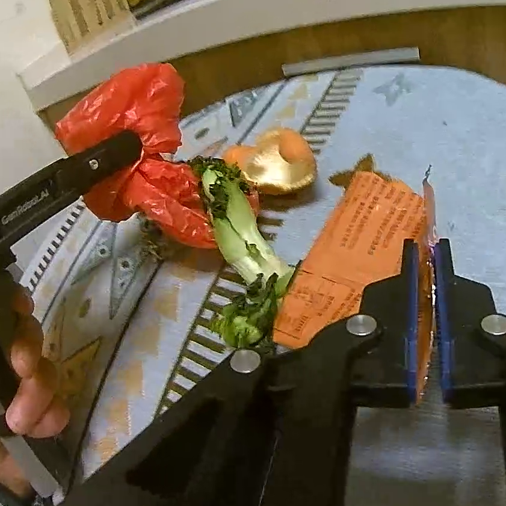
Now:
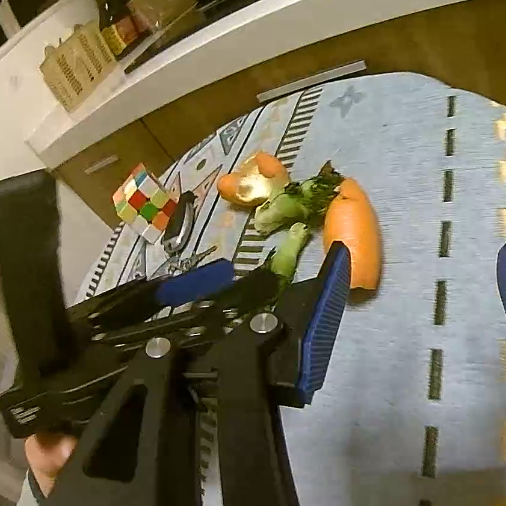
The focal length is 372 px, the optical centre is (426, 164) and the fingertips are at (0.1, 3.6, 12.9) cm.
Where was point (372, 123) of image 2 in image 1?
[428, 118]
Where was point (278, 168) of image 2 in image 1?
[304, 151]
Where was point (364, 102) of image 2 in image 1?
[415, 94]
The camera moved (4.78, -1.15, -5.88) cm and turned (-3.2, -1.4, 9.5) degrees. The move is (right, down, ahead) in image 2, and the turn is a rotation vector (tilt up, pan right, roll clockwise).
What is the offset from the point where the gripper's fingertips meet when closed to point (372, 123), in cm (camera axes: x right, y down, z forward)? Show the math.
In image 1: (428, 118)
Lens distortion: small
Corrected for the turn = (428, 118) rotated by (3.2, 1.4, -9.5) degrees = (428, 96)
Disparity in x = 428 - 372 = 56 px
Pixels from centre = 428 - 426 = 2 px
Depth = (focal length * move right - pixels from centre * move ahead) / disparity = (372 * 4.78 - 2 * (-5.88)) / 56 = (1778.16 - (-11.76)) / 56 = 1789.92 / 56 = 32.0 cm
Right of the camera = (x - centre x) * depth / focal length = (372 - 426) * 32.0 / 372 = -4.6 cm
Down from the camera = (y - centre y) * depth / focal length = (123 - 164) * 32.0 / 372 = -3.5 cm
Offset = (right, down, depth) - fingertips = (-4.6, -3.5, 32.0) - (0.1, 3.6, 12.9) = (-4.7, -7.1, 19.1) cm
Would the fingertips close on that exact spot? no
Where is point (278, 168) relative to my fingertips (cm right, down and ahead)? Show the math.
In image 1: (304, 151)
Lens distortion: too large to triangulate
Depth ≈ 26.7 cm
Right of the camera ≈ -11.2 cm
Down from the camera ≈ 0.3 cm
Offset = (right, down, depth) - fingertips = (-11.2, 0.3, 26.7) - (0.1, 3.6, 12.9) = (-11.3, -3.3, 13.8) cm
Would the fingertips close on that exact spot? no
